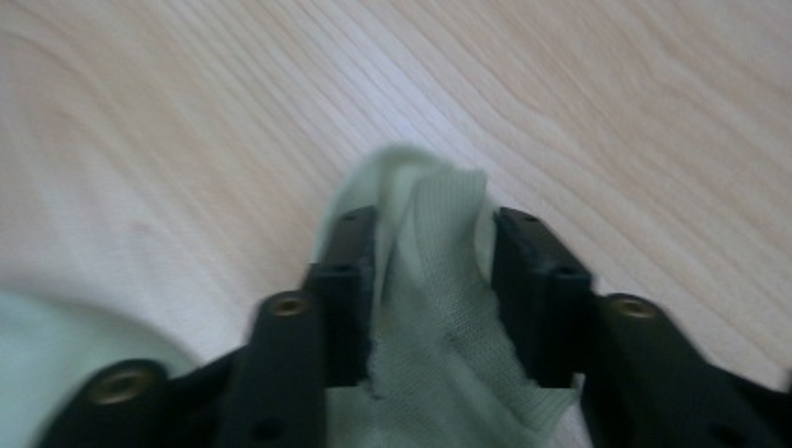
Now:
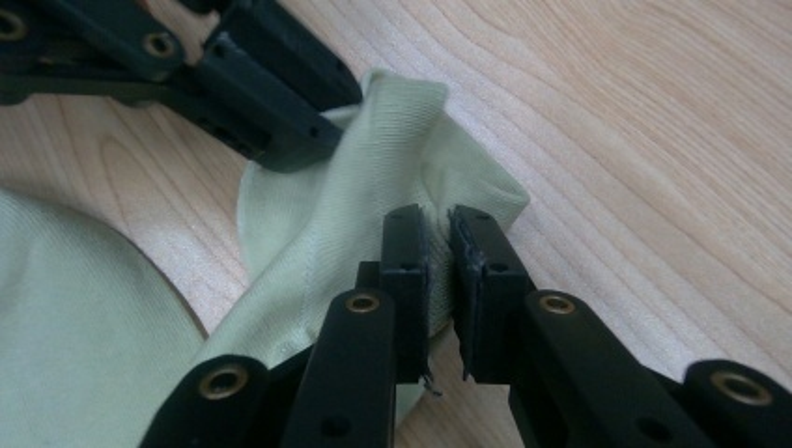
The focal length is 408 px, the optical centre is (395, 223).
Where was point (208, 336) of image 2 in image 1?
hidden
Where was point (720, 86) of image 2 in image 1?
[733, 167]
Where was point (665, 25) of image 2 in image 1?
[681, 106]
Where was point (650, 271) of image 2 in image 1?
hidden
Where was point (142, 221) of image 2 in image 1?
[192, 318]
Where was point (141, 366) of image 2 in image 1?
out of view
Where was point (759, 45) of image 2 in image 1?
[762, 128]
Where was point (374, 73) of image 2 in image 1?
[419, 157]
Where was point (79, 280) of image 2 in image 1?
hidden
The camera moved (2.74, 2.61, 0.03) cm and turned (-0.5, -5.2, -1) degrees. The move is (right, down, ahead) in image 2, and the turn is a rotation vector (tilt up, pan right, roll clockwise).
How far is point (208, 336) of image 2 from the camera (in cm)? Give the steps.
Match in image 1: hidden, so can't triangulate
Depth by eye: about 10.8 cm
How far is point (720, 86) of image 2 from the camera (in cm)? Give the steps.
Match in image 1: (733, 167)
Lens distortion: small
With the camera's turn undone = (733, 167) rotated by (0.5, 5.2, 1) degrees = (802, 165)
Disparity in x = 802 - 720 = 82 px
Pixels from centre = 802 - 395 = 407 px
Depth = (focal length * move right - pixels from centre * move ahead) / disparity = (408 * 2.74 - 407 * 0.03) / 82 = (1117.92 - 12.21) / 82 = 1105.71 / 82 = 13.5 cm
